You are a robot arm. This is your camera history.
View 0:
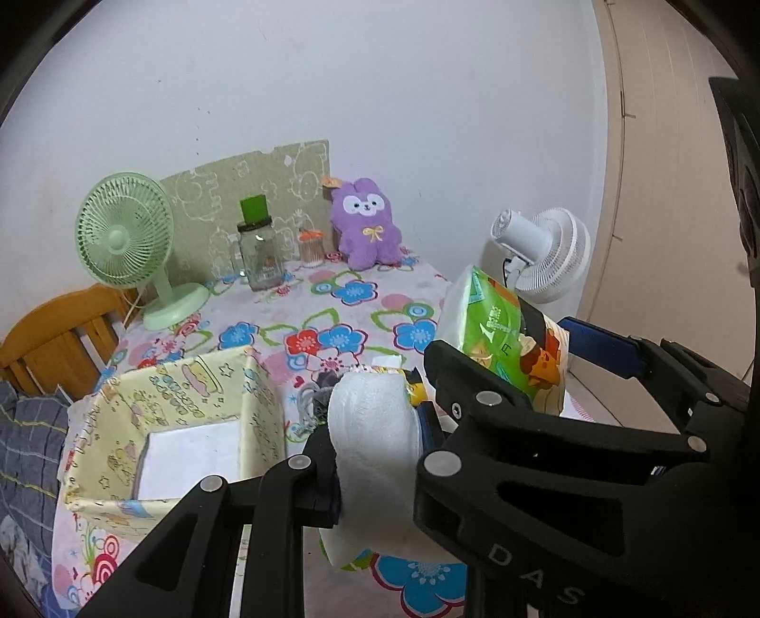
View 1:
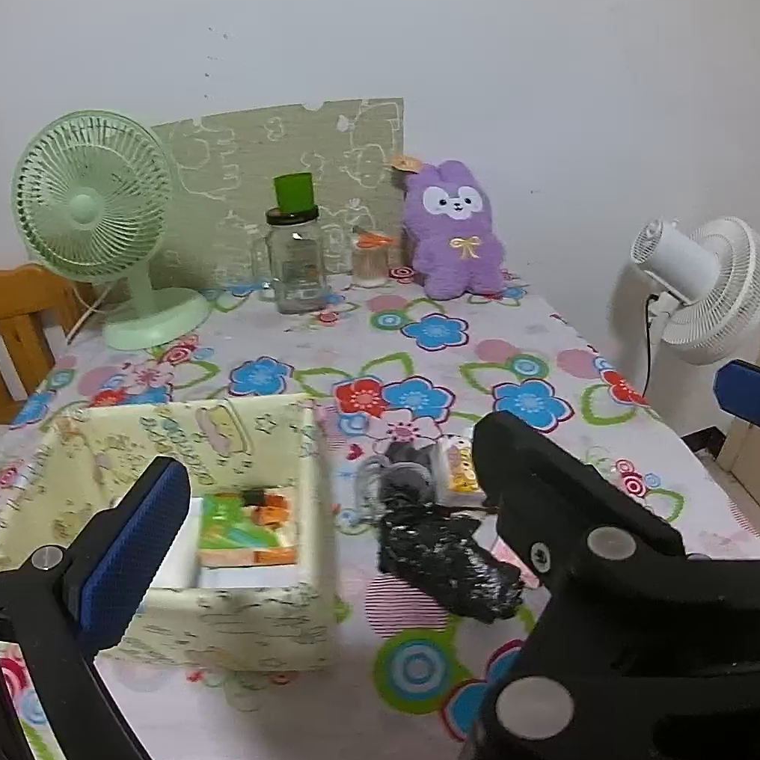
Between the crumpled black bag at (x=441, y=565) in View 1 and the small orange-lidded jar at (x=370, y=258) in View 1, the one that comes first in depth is the crumpled black bag.
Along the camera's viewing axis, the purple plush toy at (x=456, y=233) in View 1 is 631 mm out.
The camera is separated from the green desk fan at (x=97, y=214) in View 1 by 443 mm.
